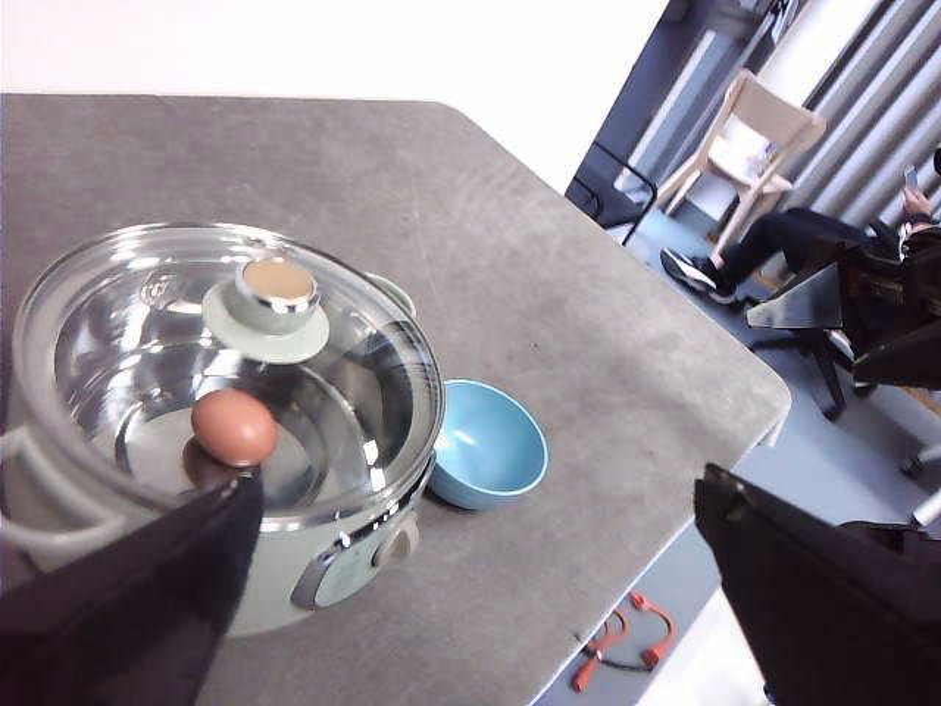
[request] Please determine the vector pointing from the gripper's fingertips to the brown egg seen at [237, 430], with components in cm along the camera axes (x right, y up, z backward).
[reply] (-15.1, -2.1, -28.3)
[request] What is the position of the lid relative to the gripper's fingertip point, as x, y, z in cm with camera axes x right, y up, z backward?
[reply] (-22.2, 2.7, -27.9)
